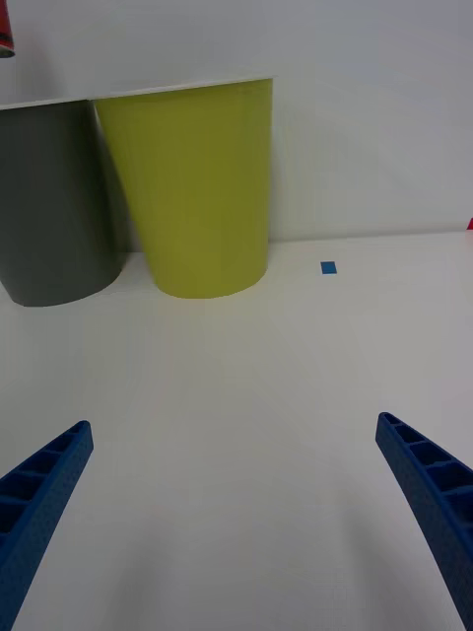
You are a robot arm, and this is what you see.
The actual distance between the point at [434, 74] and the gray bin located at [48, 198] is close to 19 in.
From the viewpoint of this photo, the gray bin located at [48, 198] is 18 in away.
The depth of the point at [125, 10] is 19 in.
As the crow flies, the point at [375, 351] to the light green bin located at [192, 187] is 10 in.
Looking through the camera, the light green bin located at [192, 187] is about 16 in away.
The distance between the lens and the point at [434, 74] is 18 in.
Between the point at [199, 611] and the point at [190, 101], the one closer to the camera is the point at [199, 611].
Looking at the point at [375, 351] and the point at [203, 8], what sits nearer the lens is the point at [375, 351].
